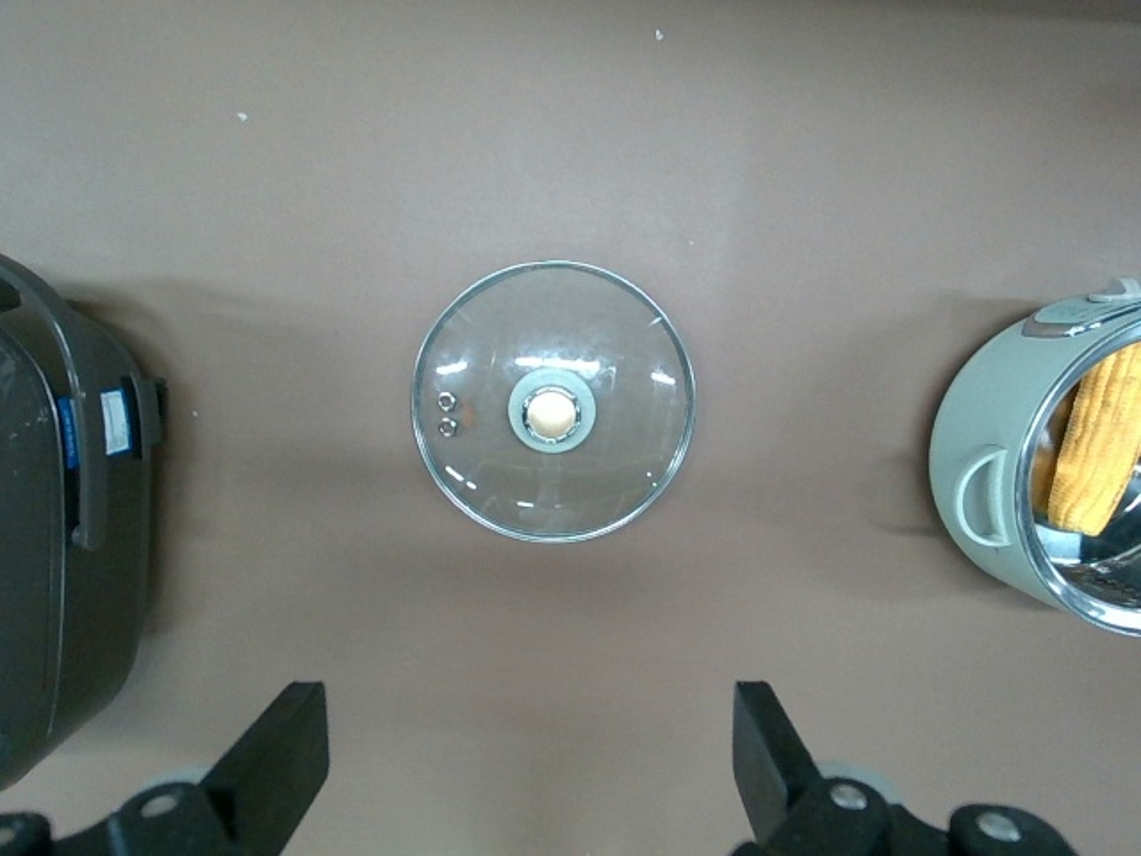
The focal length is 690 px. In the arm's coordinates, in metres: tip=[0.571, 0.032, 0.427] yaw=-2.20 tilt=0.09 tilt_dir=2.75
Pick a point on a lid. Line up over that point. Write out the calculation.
Lid: pixel (553, 387)
Going straight down, the gripper lands at: (552, 426)
Error right in the image ≈ 0.001 m
Error up in the image ≈ 0.029 m
Image right, in the arm's axes = (cos(yaw), sin(yaw)) = (cos(-2.20), sin(-2.20)) = (-0.589, -0.808)
Image up, in the arm's axes = (-sin(yaw), cos(yaw)) = (0.808, -0.589)
Move = error right · image right + error up · image up = 0.001 · (-0.589, -0.808) + 0.029 · (0.808, -0.589) = (0.023, -0.018) m
New position = tip + move = (0.571, 0.032) + (0.023, -0.018) = (0.594, 0.014) m
Length of the move = √(0.023² + (-0.018)²) = 0.029 m
Lined up before the move (within 0.02 m)? 0.029 ≥ 0.02, so no
